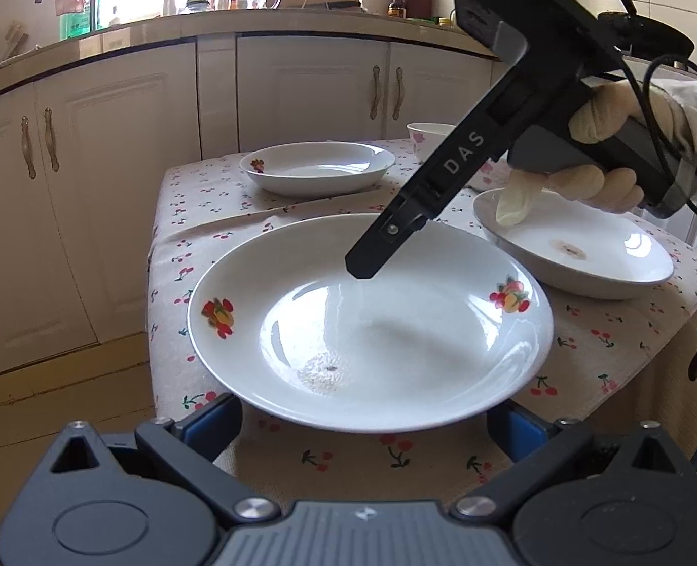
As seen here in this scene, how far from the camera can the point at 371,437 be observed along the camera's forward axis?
0.469 ft

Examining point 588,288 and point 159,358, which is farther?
point 588,288

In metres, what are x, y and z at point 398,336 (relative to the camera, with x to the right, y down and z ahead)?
(0.026, 0.027, 0.191)

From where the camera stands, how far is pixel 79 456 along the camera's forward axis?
0.07 meters

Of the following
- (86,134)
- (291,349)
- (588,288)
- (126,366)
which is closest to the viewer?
(291,349)

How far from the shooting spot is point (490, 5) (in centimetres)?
12.7

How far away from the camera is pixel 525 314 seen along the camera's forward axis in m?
0.17

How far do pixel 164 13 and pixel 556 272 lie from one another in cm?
125.7

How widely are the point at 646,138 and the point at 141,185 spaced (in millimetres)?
851

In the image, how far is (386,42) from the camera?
80.2 centimetres

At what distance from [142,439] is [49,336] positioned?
0.98 metres

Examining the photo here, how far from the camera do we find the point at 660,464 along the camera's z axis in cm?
6.0

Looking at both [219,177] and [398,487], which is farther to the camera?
[219,177]

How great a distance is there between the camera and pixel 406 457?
13.3cm

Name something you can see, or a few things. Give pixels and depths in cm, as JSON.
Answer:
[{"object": "table", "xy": [623, 342], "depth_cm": 18.7}]

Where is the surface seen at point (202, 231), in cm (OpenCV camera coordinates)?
(-13.0, -4.7, 31.8)

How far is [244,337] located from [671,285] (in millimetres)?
348

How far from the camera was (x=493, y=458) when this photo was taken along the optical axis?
130 mm
